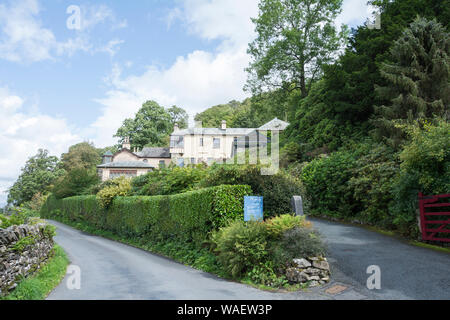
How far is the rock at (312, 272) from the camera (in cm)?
818.0
